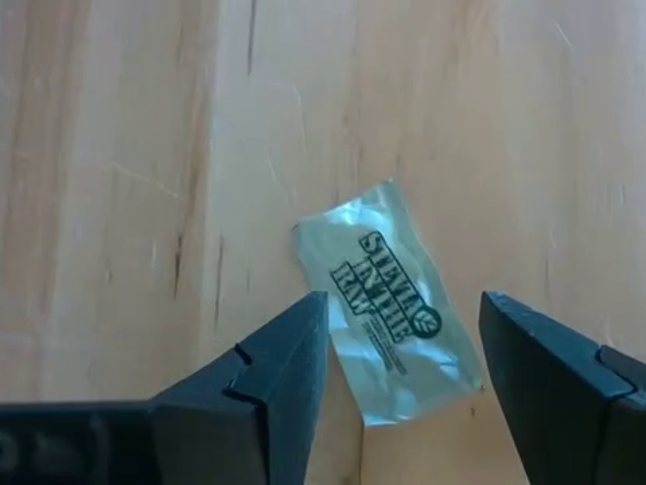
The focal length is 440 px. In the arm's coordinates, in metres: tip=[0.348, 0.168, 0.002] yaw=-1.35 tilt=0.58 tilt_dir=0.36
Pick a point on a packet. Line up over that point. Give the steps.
Packet: pixel (409, 364)
Where the gripper would land: (416, 316)
Error right in the picture: about -0.002 m
Error up in the picture: about -0.012 m
Picture right, in the arm's axes = (cos(yaw), sin(yaw)) = (cos(-1.35), sin(-1.35)) = (0.219, -0.976)
Picture up, in the arm's axes = (-sin(yaw), cos(yaw)) = (0.976, 0.219)
Move = error right * picture right + error up * picture up = -0.002 * (0.219, -0.976) + (-0.012) * (0.976, 0.219) = (-0.012, -0.001) m
New position = tip + move = (0.348, 0.168) + (-0.012, -0.001) = (0.336, 0.167) m
Length of the move = sqrt((-0.012)^2 + (-0.001)^2) = 0.012 m
Lined up before the move (within 0.02 m)? 0.012 < 0.02, so yes
